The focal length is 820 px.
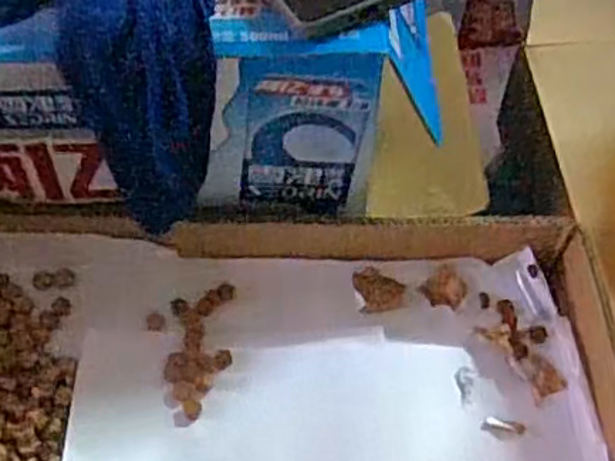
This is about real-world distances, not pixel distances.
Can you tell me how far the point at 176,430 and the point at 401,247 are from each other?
18.7 centimetres

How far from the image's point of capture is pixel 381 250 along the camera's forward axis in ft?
1.788

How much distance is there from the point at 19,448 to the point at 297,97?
0.248 meters

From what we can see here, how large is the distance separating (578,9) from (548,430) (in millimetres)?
323

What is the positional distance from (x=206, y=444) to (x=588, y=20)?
0.416 metres

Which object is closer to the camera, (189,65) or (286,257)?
(189,65)

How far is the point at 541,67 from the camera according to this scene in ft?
1.967

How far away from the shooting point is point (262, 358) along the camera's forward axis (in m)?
0.510

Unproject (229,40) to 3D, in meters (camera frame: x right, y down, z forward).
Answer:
(-0.041, -0.099, 0.427)

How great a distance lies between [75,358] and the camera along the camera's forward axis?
0.487 metres

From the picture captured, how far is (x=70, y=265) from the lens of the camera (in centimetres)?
53.8

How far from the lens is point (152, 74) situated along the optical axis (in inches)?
16.75

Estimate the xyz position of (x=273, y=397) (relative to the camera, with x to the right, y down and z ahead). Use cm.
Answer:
(-2.1, 10.3, 49.8)

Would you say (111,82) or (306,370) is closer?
(111,82)

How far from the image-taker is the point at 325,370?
50.6 centimetres

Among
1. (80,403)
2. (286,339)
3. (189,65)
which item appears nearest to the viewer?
(189,65)

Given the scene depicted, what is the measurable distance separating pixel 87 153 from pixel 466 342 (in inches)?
10.14

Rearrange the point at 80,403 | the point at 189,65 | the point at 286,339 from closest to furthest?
the point at 189,65 → the point at 80,403 → the point at 286,339

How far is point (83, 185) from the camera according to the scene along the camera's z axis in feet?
1.591

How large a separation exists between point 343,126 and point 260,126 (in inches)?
1.82

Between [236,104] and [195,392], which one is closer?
[236,104]

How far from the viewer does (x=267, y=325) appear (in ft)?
1.715

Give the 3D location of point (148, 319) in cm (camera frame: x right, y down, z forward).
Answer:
(-10.1, 5.7, 51.2)
